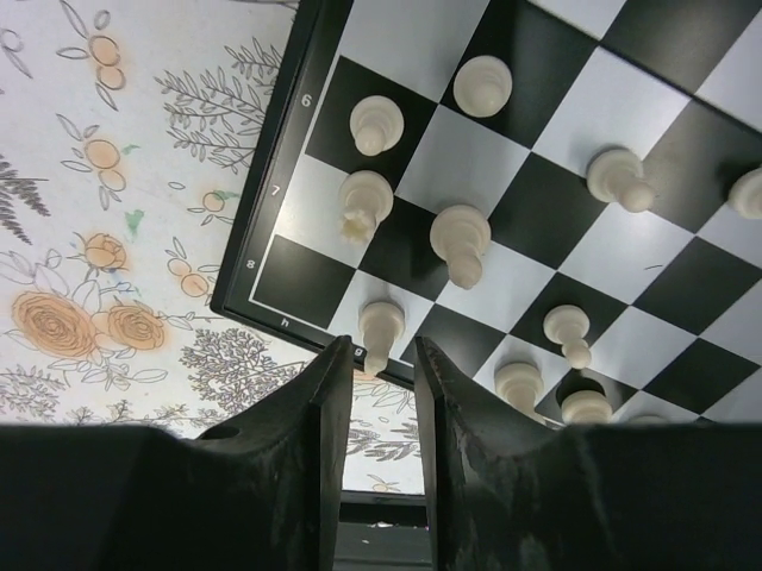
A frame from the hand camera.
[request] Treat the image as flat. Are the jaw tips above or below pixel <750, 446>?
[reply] In the image, the jaw tips are above pixel <750, 446>.
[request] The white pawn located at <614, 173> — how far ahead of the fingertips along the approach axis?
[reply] Around 3.1 cm to go.
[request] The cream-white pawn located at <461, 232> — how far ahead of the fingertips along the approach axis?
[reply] Around 2.7 cm to go.
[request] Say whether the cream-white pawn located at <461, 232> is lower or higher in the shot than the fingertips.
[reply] In the shot, the cream-white pawn located at <461, 232> appears higher than the fingertips.
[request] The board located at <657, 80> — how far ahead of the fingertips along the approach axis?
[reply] Around 4.5 cm to go.
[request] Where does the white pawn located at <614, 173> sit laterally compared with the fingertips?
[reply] 6.9 cm to the right, more or less.
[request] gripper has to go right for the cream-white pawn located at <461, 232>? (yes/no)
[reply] yes
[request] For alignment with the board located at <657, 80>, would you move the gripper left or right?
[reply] Easy: right.
